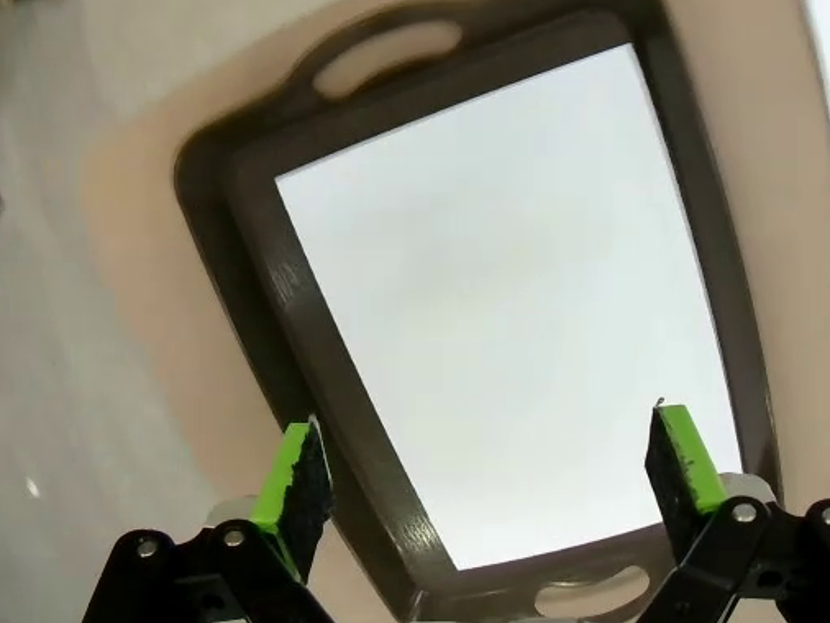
(1) Quick check: width of the white sheet @ (497, 245)? Tell me briefly.
Solution: To fit around the white sheet @ (497, 245), the fingers should spread 21.3 cm.
(2) Work out how far the white sheet @ (497, 245) is from the camera's viewpoint. Tell me briefly.
Solution: The z-distance from the camera to the white sheet @ (497, 245) is 32.7 cm.
